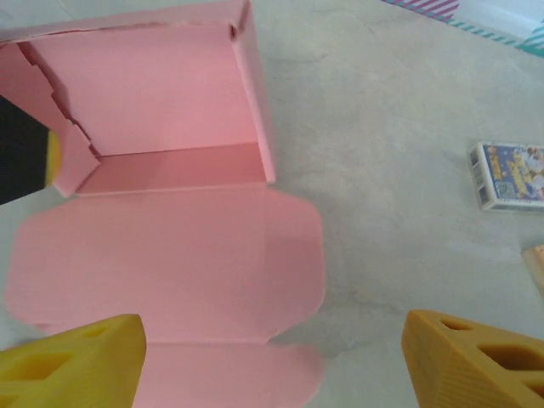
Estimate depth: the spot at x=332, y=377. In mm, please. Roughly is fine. approx. 224 millimeters
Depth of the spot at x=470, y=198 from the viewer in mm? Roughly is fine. approx. 288 millimeters
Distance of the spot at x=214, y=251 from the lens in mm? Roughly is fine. approx. 249 millimeters
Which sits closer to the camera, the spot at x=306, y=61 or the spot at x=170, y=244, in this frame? the spot at x=170, y=244
